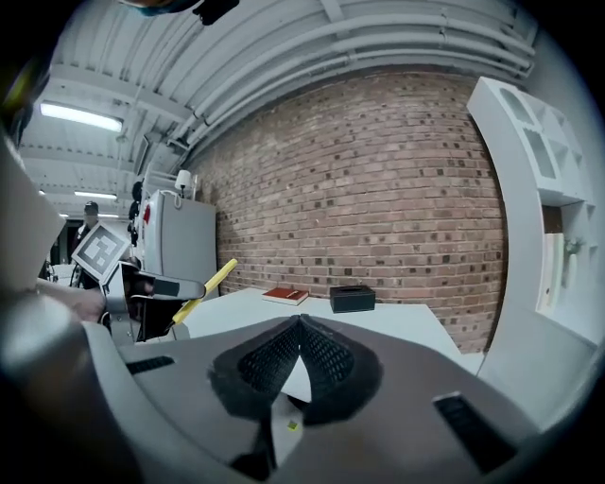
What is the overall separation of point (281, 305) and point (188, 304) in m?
0.622

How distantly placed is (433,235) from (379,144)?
0.597m

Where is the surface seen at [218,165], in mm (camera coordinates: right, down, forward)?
(-926, -859, 1344)

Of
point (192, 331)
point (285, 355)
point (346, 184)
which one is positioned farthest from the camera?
point (346, 184)

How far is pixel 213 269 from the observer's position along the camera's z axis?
1168 millimetres

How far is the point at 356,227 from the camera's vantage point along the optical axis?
75.6 cm

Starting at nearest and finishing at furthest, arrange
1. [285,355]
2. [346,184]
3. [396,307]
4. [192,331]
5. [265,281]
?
[285,355] < [192,331] < [396,307] < [346,184] < [265,281]

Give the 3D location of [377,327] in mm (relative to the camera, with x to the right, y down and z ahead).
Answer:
(287, 321, 460)

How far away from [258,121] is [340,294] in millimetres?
1612

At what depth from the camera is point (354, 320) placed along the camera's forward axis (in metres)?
0.535

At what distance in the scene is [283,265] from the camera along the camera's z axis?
96.0cm

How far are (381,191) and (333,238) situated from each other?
0.378 metres

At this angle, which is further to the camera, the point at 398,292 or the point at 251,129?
the point at 251,129

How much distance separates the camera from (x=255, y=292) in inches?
38.30

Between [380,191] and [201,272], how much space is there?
1444 millimetres

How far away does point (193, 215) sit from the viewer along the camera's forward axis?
1.008 m

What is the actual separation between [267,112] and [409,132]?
122.6 centimetres

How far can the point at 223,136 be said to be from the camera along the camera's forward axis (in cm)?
135.8

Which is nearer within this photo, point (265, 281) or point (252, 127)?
point (265, 281)

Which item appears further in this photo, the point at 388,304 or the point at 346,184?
the point at 346,184

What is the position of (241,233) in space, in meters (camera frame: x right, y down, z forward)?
(-0.508, -0.084, 1.141)

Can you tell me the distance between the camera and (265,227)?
1030mm

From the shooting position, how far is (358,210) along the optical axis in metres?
0.750
